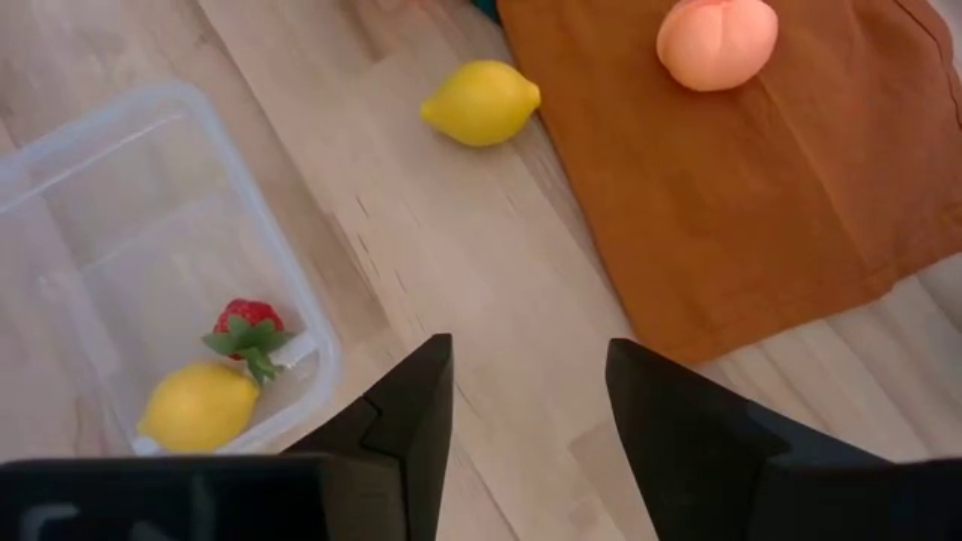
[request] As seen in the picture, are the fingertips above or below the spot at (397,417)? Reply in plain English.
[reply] In the picture, the fingertips are above the spot at (397,417).
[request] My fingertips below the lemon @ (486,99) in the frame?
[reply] Yep.
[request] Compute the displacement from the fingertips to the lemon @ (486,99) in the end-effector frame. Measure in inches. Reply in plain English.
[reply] Estimate: 0.3 inches to the left, 2.0 inches up and 6.6 inches forward.
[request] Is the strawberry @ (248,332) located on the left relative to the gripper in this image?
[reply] Yep.
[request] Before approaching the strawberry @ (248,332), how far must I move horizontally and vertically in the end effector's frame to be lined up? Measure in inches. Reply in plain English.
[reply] In the tool frame, pointing the fingers straight at the strawberry @ (248,332) calls for a shift of 4.9 inches to the left and 2.2 inches down.
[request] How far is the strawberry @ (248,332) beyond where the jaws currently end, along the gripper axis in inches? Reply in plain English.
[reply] The strawberry @ (248,332) is 4.6 inches ahead.
